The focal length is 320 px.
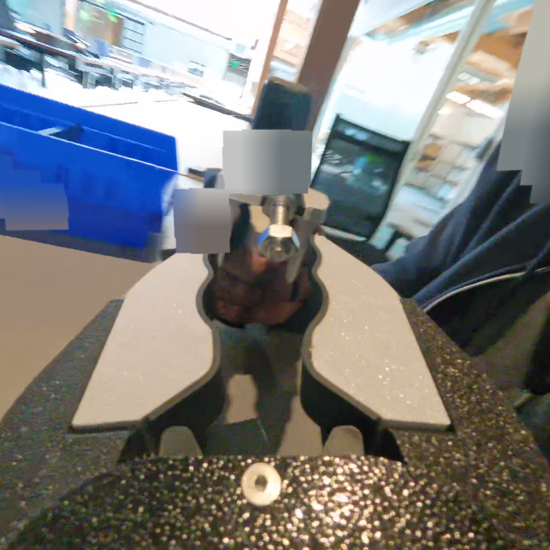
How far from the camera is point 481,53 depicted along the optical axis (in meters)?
2.879

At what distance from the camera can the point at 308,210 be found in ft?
0.507

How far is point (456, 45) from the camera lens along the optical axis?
2.546 metres

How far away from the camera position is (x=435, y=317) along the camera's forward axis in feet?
0.996

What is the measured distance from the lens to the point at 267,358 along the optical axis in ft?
0.935

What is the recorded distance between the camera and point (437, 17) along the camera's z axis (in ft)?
11.076

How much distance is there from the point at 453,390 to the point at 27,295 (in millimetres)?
302

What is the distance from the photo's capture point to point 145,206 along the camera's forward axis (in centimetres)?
33.9

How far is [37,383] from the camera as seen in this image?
0.067 meters

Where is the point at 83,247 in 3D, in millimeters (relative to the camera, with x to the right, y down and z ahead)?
(-207, -30, 337)

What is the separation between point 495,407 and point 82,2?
23.131ft

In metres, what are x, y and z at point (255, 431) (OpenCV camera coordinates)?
(-0.014, 0.106, 0.219)

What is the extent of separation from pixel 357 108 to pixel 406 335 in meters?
4.719

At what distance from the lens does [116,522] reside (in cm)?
4.5

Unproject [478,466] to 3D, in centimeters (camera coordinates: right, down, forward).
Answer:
(3.5, 3.3, 5.7)

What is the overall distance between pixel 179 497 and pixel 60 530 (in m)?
0.016

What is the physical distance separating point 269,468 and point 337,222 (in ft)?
5.672
